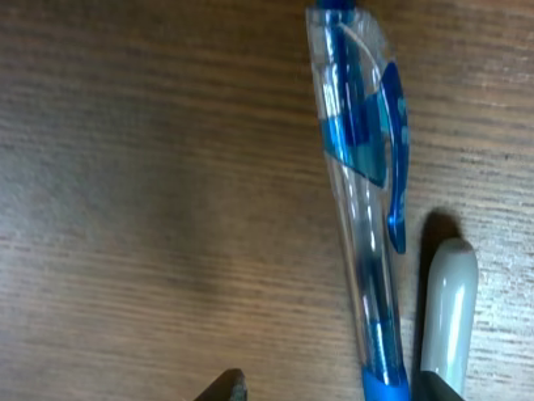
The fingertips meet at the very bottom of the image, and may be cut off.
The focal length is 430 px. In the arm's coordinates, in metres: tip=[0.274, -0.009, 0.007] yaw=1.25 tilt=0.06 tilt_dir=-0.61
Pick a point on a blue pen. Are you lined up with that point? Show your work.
Blue pen: at (363, 115)
Going straight down, the gripper lands at: (332, 334)
Error right in the image ≈ 0.006 m
Error up in the image ≈ 0.058 m
Image right, in the arm's axes = (cos(yaw), sin(yaw)) = (cos(1.25), sin(1.25)) = (0.315, 0.949)
Image up, in the arm's axes = (-sin(yaw), cos(yaw)) = (-0.949, 0.315)
Move = error right * image right + error up * image up = 0.006 * (0.315, 0.949) + 0.058 * (-0.949, 0.315) = (-0.053, 0.024) m
New position = tip + move = (0.274, -0.009) + (-0.053, 0.024) = (0.221, 0.015) m
Distance to move = sqrt((-0.053)^2 + 0.024^2) = 0.058 m
Lined up (within 0.02 m)? 0.058 >= 0.02, so no
